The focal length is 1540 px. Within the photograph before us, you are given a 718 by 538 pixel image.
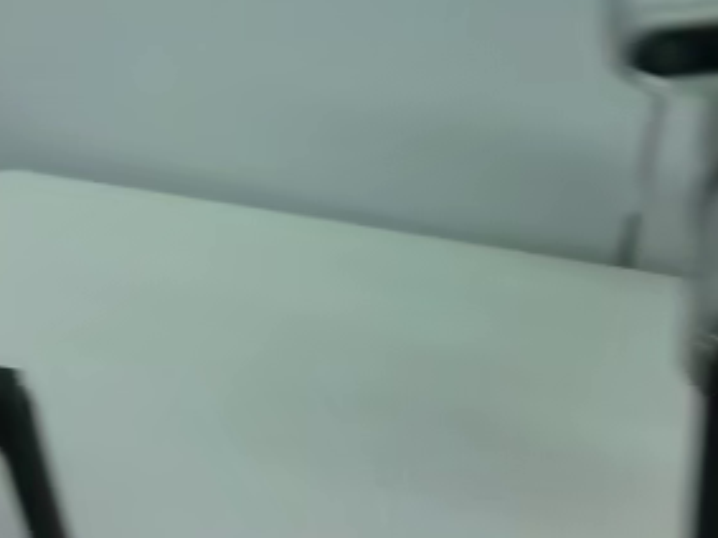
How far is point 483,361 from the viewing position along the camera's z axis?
2.512ft

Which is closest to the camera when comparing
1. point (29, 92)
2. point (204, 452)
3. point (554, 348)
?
point (204, 452)

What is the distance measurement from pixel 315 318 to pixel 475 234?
13.6 centimetres

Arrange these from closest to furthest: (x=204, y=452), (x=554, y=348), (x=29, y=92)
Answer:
(x=204, y=452), (x=554, y=348), (x=29, y=92)

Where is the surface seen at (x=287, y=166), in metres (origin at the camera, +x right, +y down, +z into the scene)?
(-0.040, -0.058, 0.881)

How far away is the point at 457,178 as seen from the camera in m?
0.865

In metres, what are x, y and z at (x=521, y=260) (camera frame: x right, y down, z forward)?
(0.087, -0.005, 0.855)

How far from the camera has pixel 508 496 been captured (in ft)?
2.218

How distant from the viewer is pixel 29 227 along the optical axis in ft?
2.759

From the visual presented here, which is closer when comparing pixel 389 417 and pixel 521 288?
pixel 389 417

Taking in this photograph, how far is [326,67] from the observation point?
848mm

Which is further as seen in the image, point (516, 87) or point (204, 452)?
point (516, 87)

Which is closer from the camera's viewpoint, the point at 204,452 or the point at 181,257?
the point at 204,452

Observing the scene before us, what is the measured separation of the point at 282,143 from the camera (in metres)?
0.875

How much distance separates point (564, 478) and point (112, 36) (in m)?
0.360

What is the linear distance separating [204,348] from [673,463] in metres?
0.220

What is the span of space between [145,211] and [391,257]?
142 millimetres

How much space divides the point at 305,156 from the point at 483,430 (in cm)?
22.7

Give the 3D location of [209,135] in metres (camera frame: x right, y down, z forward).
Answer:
(-0.085, -0.076, 0.882)

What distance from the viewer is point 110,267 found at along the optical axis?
31.91 inches

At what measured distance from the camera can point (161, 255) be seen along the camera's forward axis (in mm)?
826

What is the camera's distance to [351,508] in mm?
657

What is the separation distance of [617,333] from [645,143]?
107 mm
